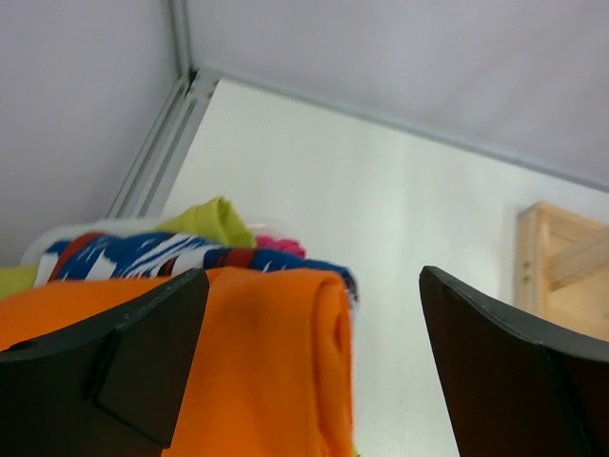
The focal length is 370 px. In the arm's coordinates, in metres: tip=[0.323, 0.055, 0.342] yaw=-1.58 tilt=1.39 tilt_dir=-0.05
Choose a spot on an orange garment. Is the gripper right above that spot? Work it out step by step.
Orange garment: pixel (269, 385)
Spot straight below the gripper: (297, 304)
Gap right in the picture ≈ -0.010 m
Gap up in the picture ≈ -0.034 m
Picture right, in the arm's axes = (cos(yaw), sin(yaw)) = (cos(-1.58), sin(-1.58)) = (-0.009, -1.000)
Picture up, in the arm's axes = (-sin(yaw), cos(yaw)) = (1.000, -0.009)
Move = gap right × picture right + gap up × picture up = -0.010 × (-0.009, -1.000) + (-0.034) × (1.000, -0.009) = (-0.034, 0.010) m
New position = tip + move = (0.323, 0.055) + (-0.034, 0.010) = (0.289, 0.065) m
Length of the move = √((-0.034)² + 0.010²) = 0.035 m
Lined up (within 0.02 m)? 0.035 ≥ 0.02, so no
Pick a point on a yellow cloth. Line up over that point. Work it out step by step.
Yellow cloth: pixel (214, 221)
Spot straight below the gripper: (297, 304)
Gap right in the picture ≈ -0.057 m
Gap up in the picture ≈ 0.108 m
Picture right, in the arm's axes = (cos(yaw), sin(yaw)) = (cos(-1.58), sin(-1.58)) = (-0.009, -1.000)
Picture up, in the arm's axes = (-sin(yaw), cos(yaw)) = (1.000, -0.009)
Move = gap right × picture right + gap up × picture up = -0.057 × (-0.009, -1.000) + 0.108 × (1.000, -0.009) = (0.109, 0.056) m
New position = tip + move = (0.323, 0.055) + (0.109, 0.056) = (0.432, 0.111) m
Length of the move = √(0.109² + 0.056²) = 0.123 m
Lined up already (within 0.02 m)? 0.123 ≥ 0.02, so no
